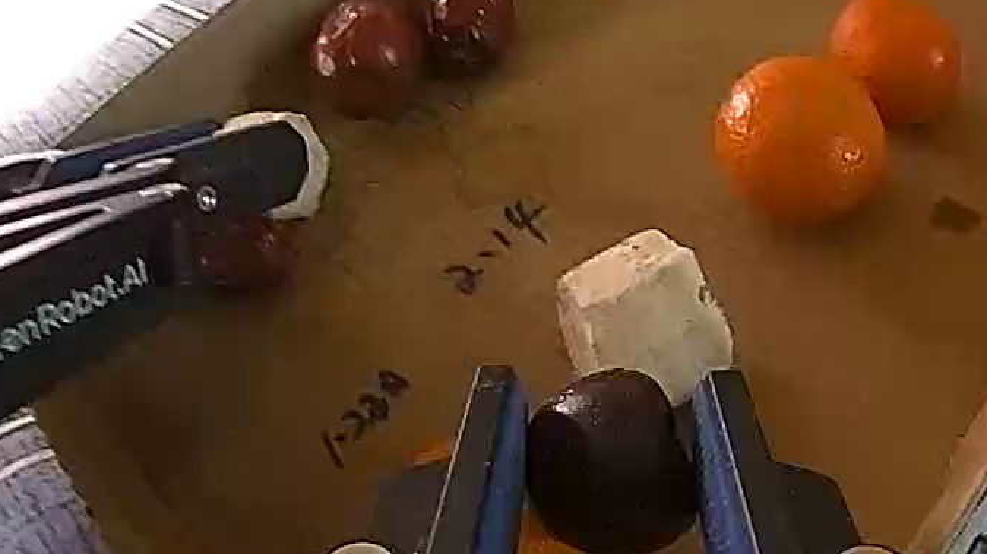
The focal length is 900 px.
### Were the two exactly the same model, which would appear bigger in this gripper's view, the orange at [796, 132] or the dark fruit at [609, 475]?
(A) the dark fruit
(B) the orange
A

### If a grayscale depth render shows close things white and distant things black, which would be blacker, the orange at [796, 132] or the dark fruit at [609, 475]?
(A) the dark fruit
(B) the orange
B

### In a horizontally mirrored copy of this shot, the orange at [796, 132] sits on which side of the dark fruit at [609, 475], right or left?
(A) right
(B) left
B

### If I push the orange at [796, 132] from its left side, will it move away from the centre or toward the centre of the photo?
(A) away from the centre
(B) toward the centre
A

